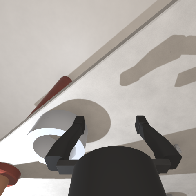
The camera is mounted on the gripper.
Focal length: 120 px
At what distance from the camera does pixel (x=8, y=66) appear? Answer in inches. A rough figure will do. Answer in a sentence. The camera is separated from pixel (x=8, y=66) by 34 in.
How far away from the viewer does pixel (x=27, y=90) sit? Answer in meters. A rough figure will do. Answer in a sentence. Pixel (x=27, y=90) has a depth from the camera of 0.95 m.
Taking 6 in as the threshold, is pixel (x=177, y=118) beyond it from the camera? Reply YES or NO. YES
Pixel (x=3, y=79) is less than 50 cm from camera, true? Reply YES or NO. NO
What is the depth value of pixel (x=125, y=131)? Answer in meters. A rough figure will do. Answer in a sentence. The range from the camera to pixel (x=125, y=131) is 0.26 m.
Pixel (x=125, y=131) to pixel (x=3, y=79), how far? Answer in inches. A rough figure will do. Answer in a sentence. The segment joining pixel (x=125, y=131) and pixel (x=3, y=79) has a length of 39 in.
